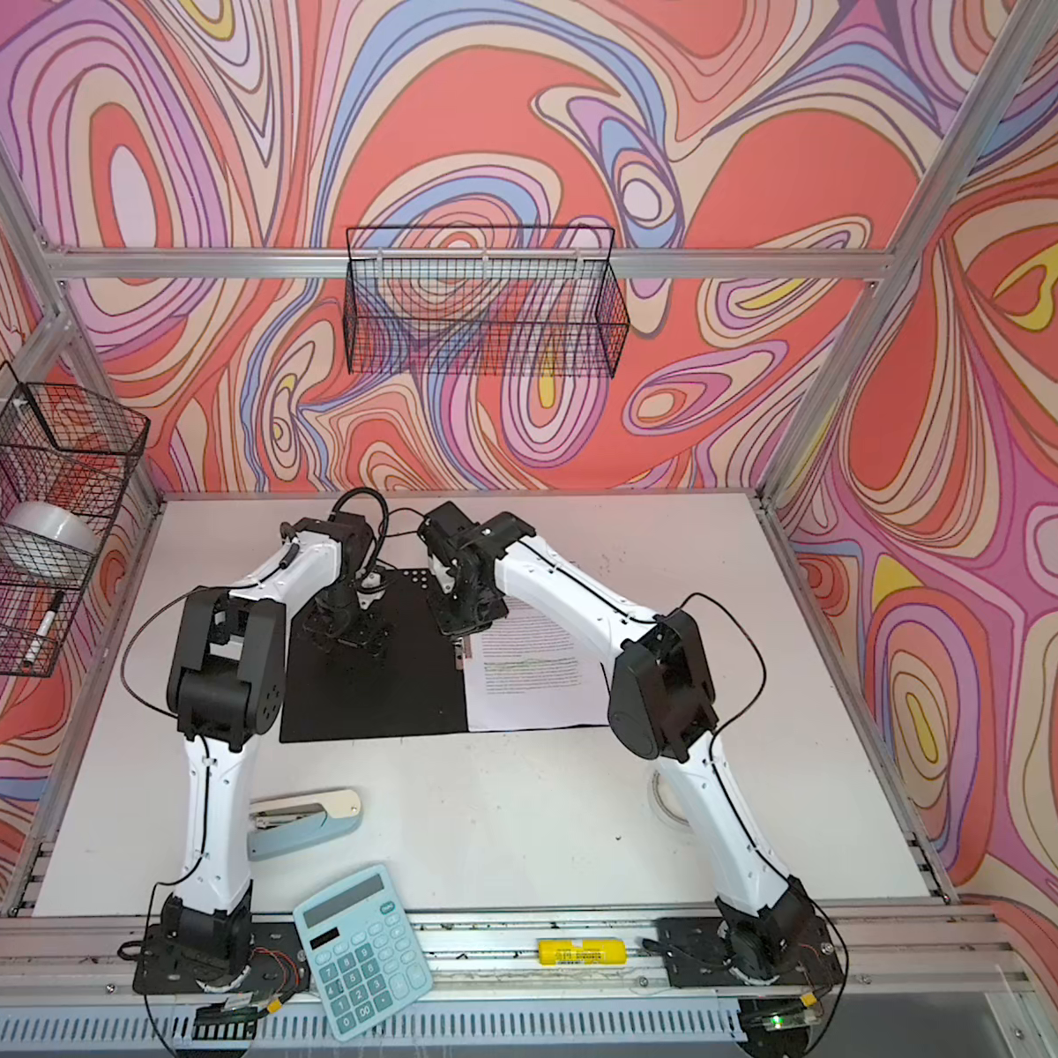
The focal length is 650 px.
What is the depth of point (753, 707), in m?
0.609
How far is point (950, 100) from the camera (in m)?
0.800
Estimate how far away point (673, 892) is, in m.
0.807
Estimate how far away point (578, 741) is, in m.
0.922
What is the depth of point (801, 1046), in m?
0.698
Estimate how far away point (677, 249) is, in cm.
94.2
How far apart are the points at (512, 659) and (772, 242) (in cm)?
71.6
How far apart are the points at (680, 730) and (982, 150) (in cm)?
82.8
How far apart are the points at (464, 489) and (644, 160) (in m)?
0.619
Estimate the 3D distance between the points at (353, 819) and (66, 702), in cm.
50.2
